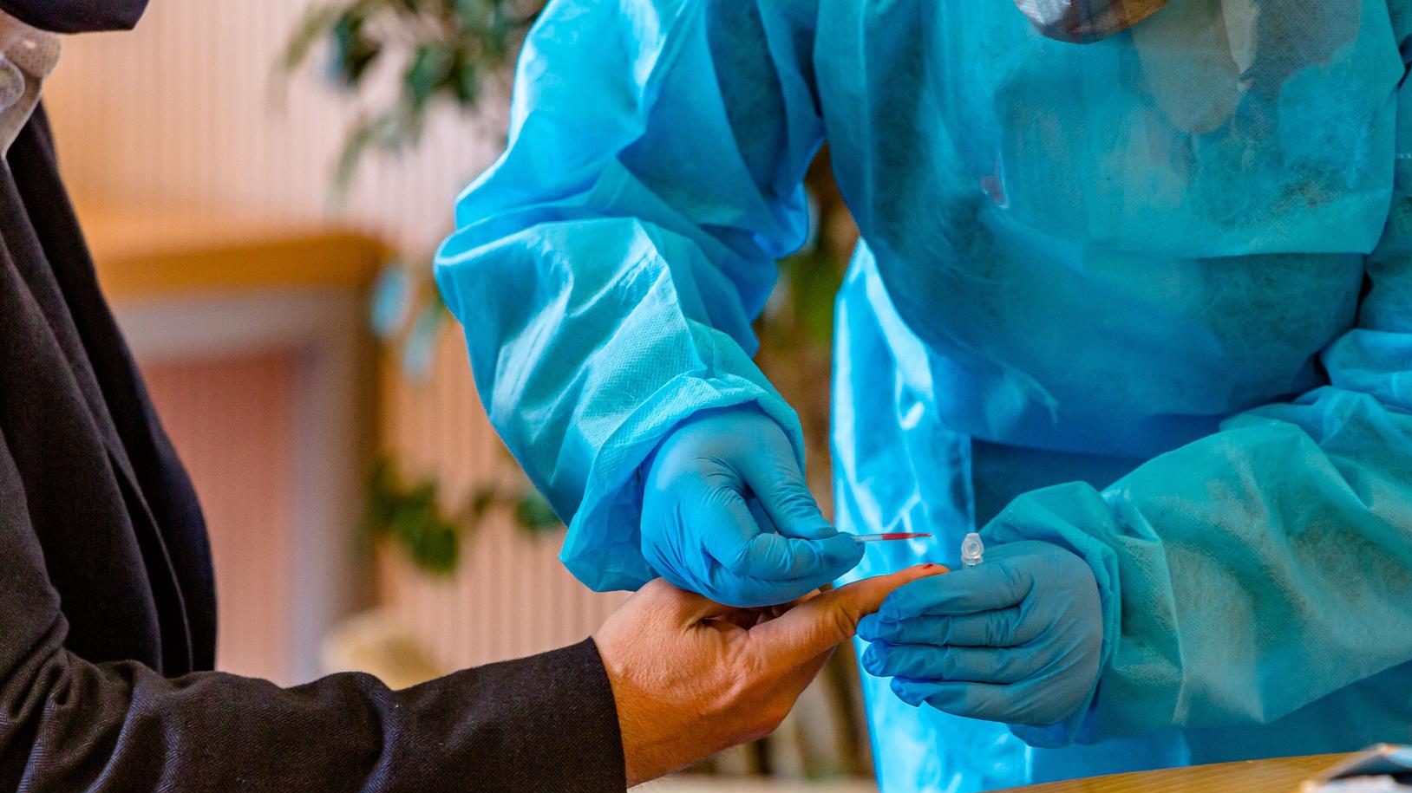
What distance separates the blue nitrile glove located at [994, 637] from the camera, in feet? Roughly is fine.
5 ft.
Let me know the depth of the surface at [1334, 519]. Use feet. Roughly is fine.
5 ft.
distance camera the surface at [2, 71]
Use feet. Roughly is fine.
5 ft.
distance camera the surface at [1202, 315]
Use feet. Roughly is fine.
6 ft.
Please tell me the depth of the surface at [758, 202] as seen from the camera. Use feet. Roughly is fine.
6 ft.
